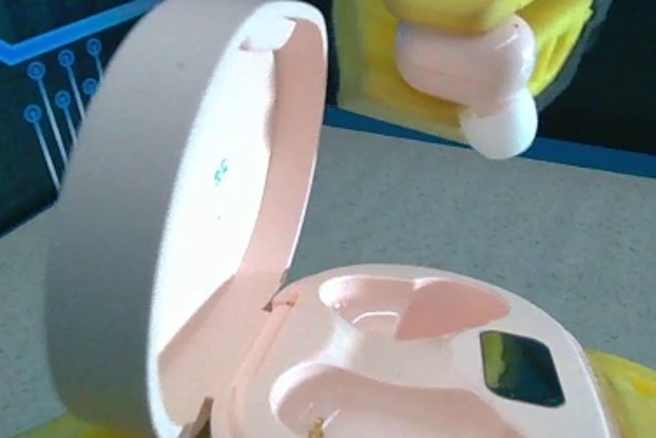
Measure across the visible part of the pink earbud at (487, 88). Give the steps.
True size ~ 1.6 cm
Edges: (418, 90), (528, 87)
Size in pixels = sqrt((528 - 418)**2 + (90 - 87)**2) = 110 px
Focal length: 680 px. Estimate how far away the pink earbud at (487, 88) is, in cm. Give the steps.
Depth = focal length * true size / size in pixels = 680 * 1.6 / 110 = 9.9 cm
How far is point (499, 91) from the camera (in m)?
0.10
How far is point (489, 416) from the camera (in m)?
0.07
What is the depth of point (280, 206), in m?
0.10
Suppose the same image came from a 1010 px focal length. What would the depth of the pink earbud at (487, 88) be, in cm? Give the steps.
Depth = focal length * true size / size in pixels = 1010 * 1.6 / 110 = 14.7 cm
